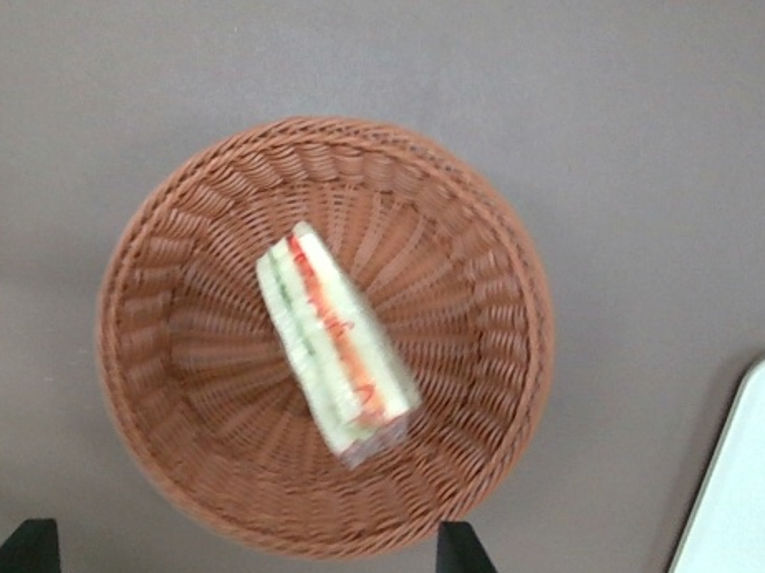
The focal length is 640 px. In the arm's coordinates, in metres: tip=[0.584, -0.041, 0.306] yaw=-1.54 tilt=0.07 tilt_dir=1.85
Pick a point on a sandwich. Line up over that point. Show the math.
Sandwich: at (335, 350)
Going straight down, the gripper lands at: (301, 348)
Gap right in the image: about 0.019 m
Gap up in the image: about 0.000 m
Image right, in the arm's axes = (cos(yaw), sin(yaw)) = (cos(-1.54), sin(-1.54)) = (0.031, -1.000)
Image up, in the arm's axes = (-sin(yaw), cos(yaw)) = (1.000, 0.031)
Move = gap right * image right + gap up * image up = 0.019 * (0.031, -1.000) + 0.000 * (1.000, 0.031) = (0.001, -0.019) m
Goal = tip + move = (0.584, -0.041) + (0.001, -0.019) = (0.585, -0.060) m
Length of the move = sqrt(0.001^2 + (-0.019)^2) = 0.019 m
Lined up to begin with (within 0.02 m)? 0.019 < 0.02, so yes
